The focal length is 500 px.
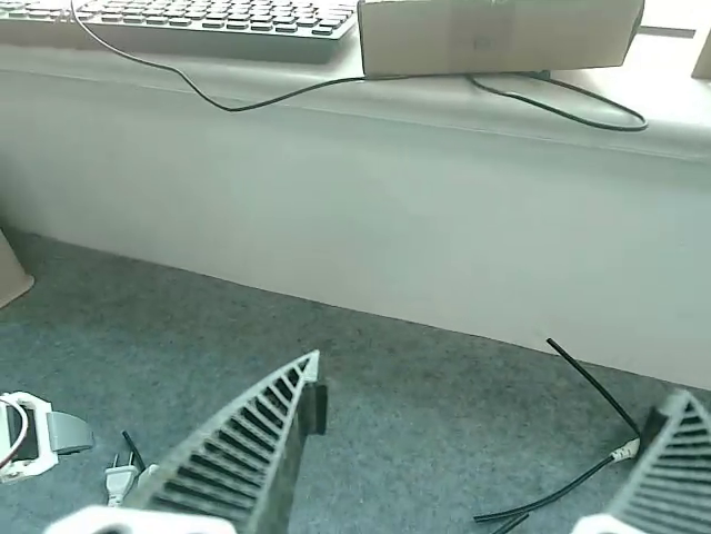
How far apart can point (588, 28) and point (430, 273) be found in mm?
248

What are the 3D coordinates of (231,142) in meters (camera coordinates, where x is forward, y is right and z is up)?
(0.470, -0.129, 0.117)

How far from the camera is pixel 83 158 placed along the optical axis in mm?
553

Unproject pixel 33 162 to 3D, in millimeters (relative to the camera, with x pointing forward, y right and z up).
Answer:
(591, -394, 123)

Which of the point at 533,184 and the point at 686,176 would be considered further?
the point at 533,184

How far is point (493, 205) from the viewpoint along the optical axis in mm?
424

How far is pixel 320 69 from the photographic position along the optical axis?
15.09 inches

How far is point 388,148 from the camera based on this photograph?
1.374 feet

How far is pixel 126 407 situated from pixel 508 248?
385mm

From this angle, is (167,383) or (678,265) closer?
(678,265)

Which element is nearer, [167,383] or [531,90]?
[531,90]

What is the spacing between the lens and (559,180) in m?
0.390

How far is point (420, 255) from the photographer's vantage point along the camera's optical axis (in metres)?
0.489

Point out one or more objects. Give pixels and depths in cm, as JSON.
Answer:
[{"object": "wall", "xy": [334, 200], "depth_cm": 47.7}]

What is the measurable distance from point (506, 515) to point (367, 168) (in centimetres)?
30.7

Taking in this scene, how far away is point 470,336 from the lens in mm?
539

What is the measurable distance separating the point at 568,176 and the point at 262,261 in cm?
33.8

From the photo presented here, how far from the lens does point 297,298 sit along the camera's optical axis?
0.587 meters
